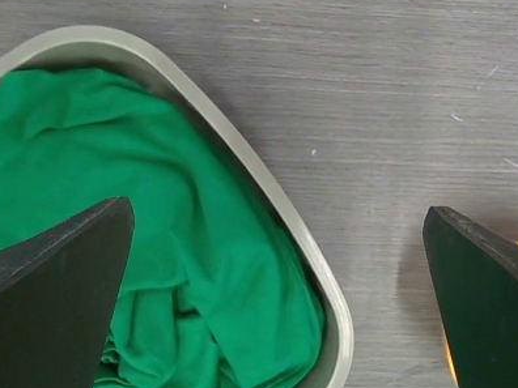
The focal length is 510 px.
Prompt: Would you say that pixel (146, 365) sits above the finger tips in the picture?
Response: no

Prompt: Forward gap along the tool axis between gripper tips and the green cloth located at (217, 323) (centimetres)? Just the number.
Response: 2.9

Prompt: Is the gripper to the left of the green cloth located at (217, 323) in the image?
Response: no

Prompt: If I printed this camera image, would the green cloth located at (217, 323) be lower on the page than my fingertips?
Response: yes

